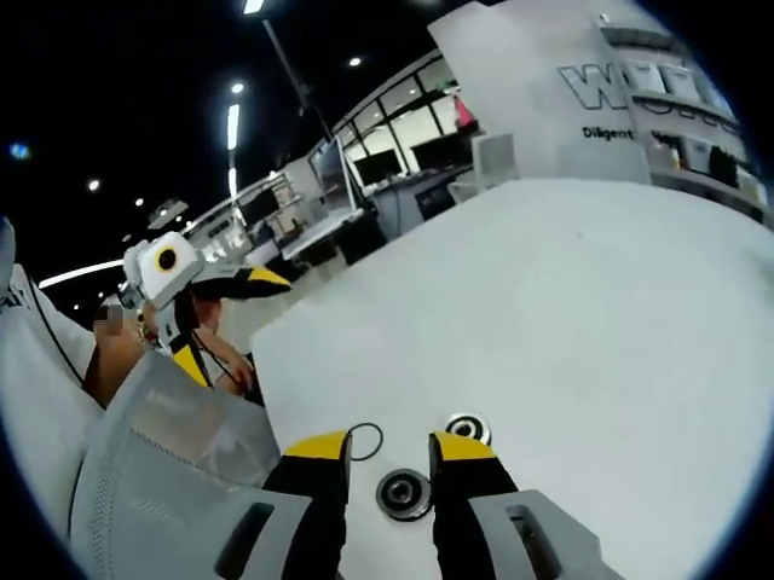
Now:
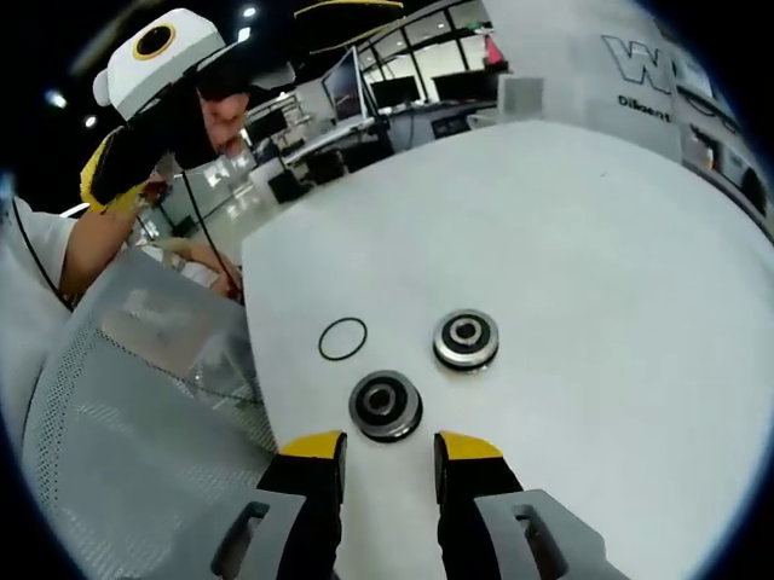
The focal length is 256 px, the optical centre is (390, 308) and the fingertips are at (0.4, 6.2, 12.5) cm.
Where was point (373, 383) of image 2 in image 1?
[393, 479]
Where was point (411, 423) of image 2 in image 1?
[427, 506]
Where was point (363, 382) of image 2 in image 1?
[385, 479]
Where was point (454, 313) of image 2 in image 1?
[453, 417]
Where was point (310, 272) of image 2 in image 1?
[324, 378]
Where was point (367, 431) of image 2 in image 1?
[392, 515]
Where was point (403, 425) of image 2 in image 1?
[420, 507]
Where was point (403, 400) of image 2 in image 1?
[419, 490]
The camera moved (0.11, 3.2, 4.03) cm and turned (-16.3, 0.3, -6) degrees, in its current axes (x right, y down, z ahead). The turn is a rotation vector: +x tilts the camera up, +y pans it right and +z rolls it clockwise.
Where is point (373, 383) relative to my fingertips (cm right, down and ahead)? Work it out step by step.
Match in image 1: (393, 479)
Lens distortion: too large to triangulate
Estimated depth ≈ 14.9 cm
Right of the camera = (x - centre x) × depth / focal length = (373 - 390) × 14.9 / 256 = -1.0 cm
Down from the camera = (y - centre y) × depth / focal length = (383 - 308) × 14.9 / 256 = 4.4 cm
Offset = (right, down, depth) - fingertips = (-1.0, 4.4, 14.9) - (0.4, 6.2, 12.5) = (-1.4, -1.8, 2.4) cm
Between the fingers? no
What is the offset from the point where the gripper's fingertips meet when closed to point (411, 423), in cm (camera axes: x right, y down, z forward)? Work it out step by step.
Match in image 1: (427, 506)
Lens distortion: too large to triangulate
Estimated depth ≈ 13.1 cm
Right of the camera ≈ 1.2 cm
Down from the camera ≈ 6.3 cm
Offset = (right, down, depth) - fingertips = (1.2, 6.3, 13.1) - (0.4, 6.2, 12.5) = (0.8, 0.1, 0.6) cm
Between the fingers? maybe
